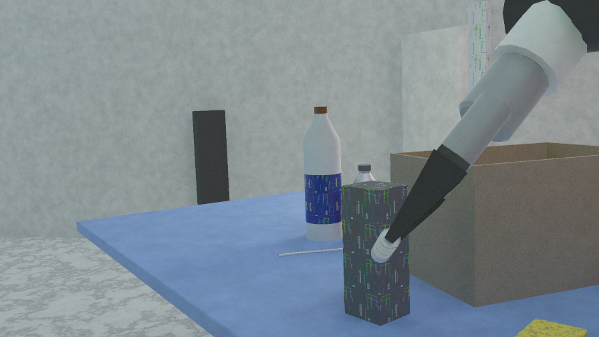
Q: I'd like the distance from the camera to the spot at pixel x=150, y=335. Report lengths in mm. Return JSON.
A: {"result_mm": 2515}
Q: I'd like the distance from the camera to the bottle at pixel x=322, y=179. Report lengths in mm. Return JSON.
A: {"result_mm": 1317}
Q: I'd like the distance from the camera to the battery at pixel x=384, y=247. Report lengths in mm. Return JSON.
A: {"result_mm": 386}
